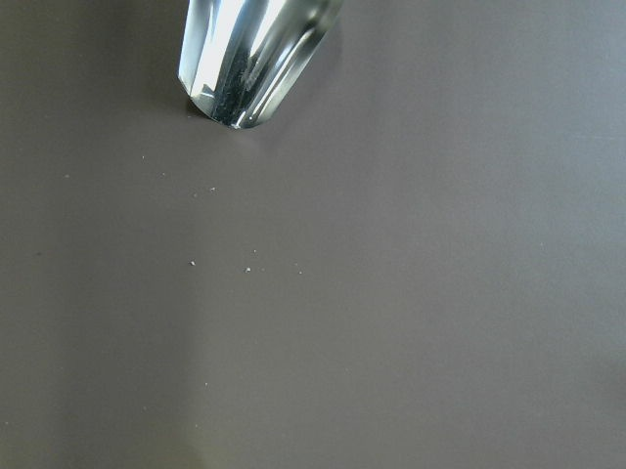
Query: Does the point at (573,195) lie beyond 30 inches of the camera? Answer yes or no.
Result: no
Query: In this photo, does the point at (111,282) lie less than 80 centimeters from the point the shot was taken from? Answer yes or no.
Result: yes
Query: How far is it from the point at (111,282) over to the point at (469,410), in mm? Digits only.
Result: 278
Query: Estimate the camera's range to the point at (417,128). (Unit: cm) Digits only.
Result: 33.5
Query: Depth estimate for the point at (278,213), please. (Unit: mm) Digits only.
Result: 329
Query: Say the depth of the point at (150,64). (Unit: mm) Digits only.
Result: 322
